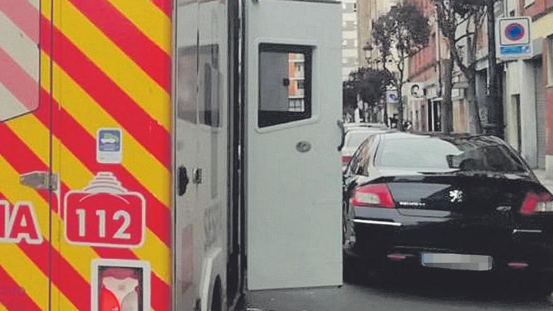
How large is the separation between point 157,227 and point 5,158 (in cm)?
61

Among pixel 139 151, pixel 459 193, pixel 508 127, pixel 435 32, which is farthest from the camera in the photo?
pixel 435 32

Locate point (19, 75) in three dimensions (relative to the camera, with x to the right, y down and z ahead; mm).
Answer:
(-893, -278, 2906)

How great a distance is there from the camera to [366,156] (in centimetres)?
832

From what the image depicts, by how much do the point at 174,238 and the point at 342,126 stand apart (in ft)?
9.45

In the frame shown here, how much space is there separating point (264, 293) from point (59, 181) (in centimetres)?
471

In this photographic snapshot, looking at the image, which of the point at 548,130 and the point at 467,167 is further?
the point at 548,130

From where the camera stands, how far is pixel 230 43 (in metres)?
4.84

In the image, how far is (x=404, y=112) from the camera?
59000 millimetres

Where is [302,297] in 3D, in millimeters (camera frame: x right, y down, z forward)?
(229, 1244, 7320)

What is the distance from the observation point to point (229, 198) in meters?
4.70

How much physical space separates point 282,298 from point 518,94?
2210 cm

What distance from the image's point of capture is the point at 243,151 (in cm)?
543

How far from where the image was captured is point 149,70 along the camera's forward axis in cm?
277

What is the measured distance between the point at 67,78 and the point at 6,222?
0.55m

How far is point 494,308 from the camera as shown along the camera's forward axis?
7.10 meters

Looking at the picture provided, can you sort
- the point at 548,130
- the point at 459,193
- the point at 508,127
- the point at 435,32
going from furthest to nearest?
1. the point at 435,32
2. the point at 508,127
3. the point at 548,130
4. the point at 459,193

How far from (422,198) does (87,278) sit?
4.50m

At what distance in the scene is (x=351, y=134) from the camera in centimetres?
1959

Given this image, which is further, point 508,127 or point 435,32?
point 435,32

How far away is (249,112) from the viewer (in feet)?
18.0

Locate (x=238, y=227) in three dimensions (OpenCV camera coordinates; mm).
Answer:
(-240, 456, 5277)

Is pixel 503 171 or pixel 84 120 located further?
pixel 503 171
